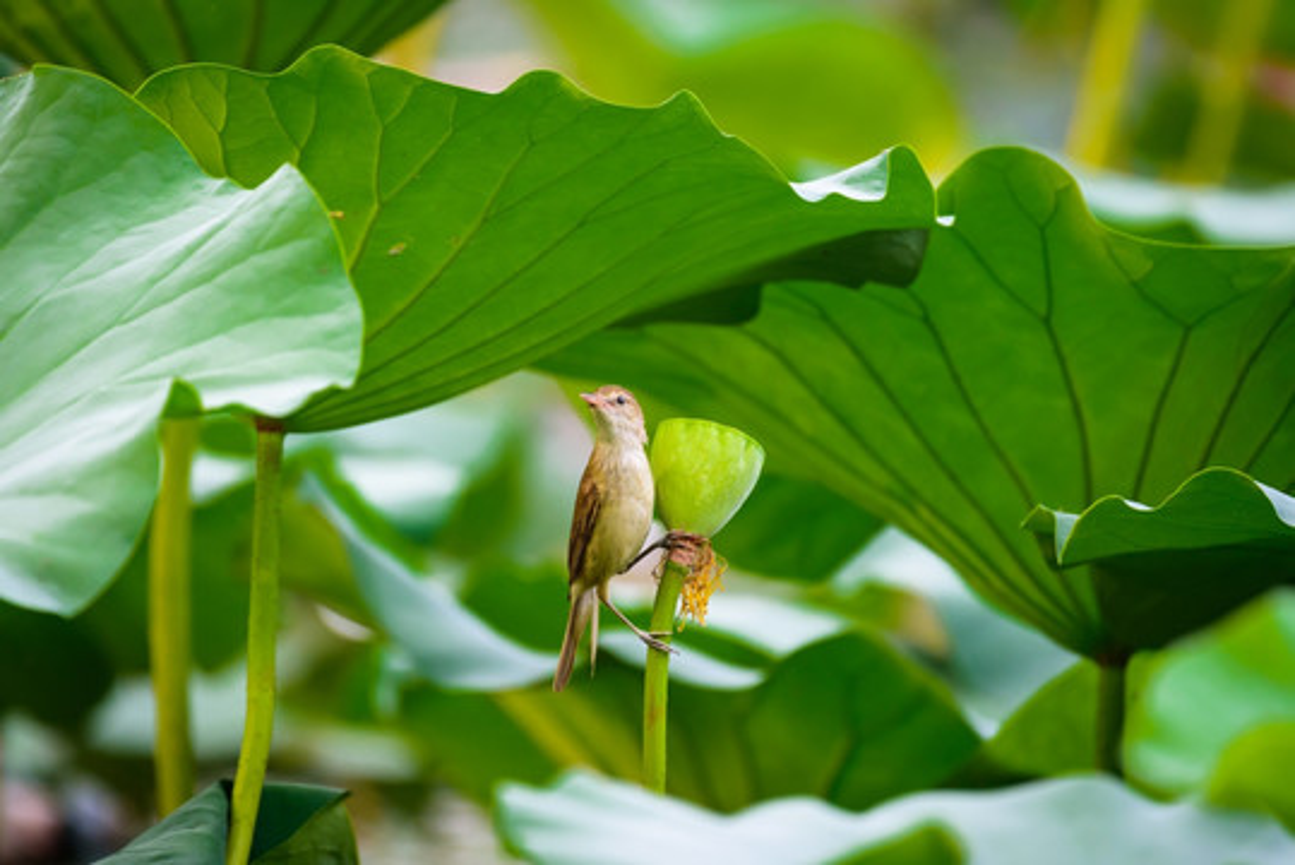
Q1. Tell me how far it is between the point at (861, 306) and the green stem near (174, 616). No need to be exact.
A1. 0.6 metres

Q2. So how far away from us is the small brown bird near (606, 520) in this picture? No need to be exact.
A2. 1.4 metres

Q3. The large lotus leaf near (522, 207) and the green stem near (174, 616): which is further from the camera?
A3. The green stem

